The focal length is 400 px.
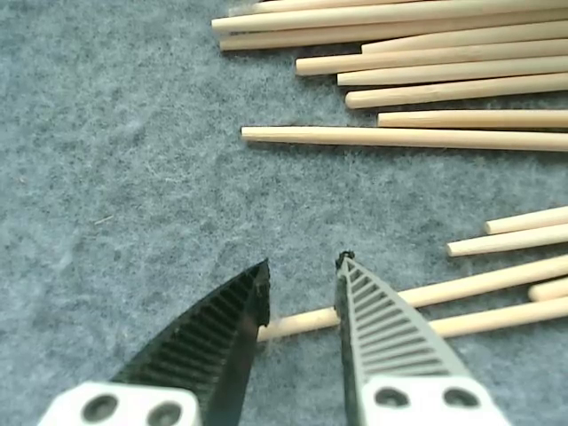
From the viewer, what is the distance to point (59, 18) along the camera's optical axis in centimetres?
14.8

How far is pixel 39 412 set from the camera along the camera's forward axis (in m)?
0.135

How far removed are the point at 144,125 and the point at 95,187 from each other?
28mm

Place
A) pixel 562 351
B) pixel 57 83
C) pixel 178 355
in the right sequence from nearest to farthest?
pixel 178 355 < pixel 562 351 < pixel 57 83

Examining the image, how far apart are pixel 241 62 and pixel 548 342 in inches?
5.38

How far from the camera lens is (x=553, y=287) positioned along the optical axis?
12.5 cm

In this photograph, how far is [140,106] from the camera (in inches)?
5.62

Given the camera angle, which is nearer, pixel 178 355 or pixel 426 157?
pixel 178 355

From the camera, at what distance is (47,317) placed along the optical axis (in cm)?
13.8

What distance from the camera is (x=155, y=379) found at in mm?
77

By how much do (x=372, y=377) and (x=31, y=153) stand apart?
0.137 m

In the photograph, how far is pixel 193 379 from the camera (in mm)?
78

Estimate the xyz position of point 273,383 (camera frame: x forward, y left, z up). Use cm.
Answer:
(13.0, 0.3, -5.6)

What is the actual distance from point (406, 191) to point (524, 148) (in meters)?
0.039

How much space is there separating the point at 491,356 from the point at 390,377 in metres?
0.068

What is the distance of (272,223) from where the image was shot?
136mm

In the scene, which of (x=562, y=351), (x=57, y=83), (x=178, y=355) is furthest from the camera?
(x=57, y=83)

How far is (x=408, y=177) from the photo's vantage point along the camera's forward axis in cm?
13.4

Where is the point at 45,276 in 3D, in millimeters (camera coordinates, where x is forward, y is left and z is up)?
(140, 82, -22)

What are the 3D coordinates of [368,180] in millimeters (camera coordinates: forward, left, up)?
(135, -29, 10)

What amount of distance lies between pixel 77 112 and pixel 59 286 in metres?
0.062

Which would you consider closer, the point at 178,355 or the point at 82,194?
the point at 178,355
